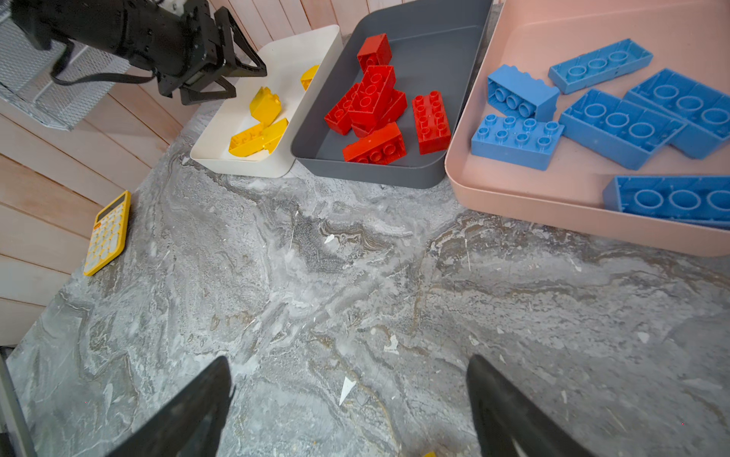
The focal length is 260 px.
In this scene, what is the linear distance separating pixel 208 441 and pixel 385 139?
0.249 m

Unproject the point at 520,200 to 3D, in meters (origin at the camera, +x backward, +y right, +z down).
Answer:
(-0.183, 0.125, -0.015)

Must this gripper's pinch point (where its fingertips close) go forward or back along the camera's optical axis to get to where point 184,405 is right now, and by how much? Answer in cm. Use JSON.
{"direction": "back", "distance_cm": 2.4}

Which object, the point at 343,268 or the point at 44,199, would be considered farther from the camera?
the point at 44,199

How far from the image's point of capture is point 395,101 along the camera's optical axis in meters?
0.294

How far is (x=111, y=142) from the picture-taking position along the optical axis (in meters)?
0.538

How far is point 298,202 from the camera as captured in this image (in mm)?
321

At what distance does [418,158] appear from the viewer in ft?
0.909

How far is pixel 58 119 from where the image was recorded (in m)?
0.380

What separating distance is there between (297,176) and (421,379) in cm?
26.0

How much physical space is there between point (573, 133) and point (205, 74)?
364mm

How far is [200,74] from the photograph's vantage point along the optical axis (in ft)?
0.929

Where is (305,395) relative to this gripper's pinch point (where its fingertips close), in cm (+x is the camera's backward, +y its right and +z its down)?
(-11.9, -3.4, 8.4)

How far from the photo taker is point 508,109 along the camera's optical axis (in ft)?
0.839

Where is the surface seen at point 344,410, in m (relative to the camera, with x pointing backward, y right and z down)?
(-0.197, -0.002, 0.135)

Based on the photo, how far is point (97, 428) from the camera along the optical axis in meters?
0.279

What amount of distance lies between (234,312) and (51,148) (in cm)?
51.0

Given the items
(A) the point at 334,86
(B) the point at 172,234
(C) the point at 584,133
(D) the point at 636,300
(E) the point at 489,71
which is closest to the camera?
(D) the point at 636,300

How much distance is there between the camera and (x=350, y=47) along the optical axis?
0.379m

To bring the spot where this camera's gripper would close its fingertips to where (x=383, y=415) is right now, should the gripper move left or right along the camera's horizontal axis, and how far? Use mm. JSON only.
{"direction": "right", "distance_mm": 28}

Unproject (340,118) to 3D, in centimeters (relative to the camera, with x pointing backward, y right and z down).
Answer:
(-32.7, -0.8, -12.6)

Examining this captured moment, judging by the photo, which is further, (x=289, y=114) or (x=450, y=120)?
(x=289, y=114)

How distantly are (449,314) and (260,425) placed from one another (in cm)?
18.0

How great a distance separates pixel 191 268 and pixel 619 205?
0.429 m

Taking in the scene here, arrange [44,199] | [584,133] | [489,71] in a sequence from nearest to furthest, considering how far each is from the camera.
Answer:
[584,133] → [489,71] → [44,199]

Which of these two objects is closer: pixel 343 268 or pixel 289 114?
pixel 343 268

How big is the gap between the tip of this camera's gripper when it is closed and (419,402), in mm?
123
